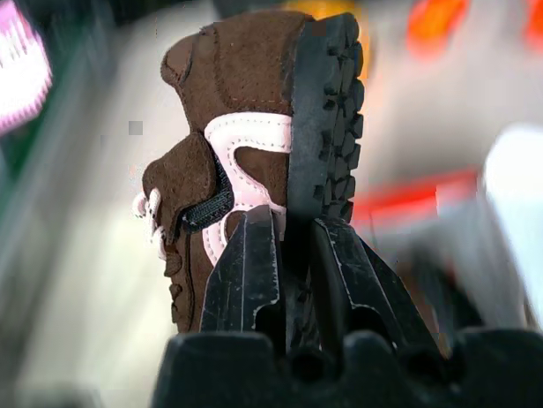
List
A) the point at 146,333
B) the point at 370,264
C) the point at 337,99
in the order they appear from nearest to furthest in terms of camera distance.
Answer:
the point at 370,264 < the point at 337,99 < the point at 146,333

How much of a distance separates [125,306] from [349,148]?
29.2 cm

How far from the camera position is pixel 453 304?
192 millimetres

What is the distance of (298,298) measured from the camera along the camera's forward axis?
10.7cm

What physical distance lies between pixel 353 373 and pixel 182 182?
0.100 m

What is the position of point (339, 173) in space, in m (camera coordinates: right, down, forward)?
(0.022, -0.010, 0.112)

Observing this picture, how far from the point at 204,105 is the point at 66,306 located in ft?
1.084

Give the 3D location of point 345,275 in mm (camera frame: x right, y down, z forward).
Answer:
(15, 14, 70)

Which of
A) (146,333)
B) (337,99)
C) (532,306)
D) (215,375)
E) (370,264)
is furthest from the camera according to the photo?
(146,333)

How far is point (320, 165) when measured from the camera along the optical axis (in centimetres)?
10.2

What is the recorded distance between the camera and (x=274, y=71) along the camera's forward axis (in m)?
0.108

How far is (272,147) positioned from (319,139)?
0.016 metres

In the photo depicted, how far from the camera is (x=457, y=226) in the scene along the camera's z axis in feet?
0.681

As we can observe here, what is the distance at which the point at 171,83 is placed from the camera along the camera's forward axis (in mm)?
130

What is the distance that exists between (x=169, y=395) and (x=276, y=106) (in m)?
0.083

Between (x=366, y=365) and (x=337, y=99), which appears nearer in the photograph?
(x=366, y=365)

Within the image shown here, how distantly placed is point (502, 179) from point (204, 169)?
19.2cm

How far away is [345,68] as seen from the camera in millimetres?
105

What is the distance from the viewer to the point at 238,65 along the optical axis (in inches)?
4.44

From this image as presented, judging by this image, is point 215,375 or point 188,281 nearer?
point 215,375

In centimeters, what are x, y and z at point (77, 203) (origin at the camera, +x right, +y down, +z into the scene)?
(-22.8, -0.1, 40.1)

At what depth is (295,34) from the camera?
0.108 m
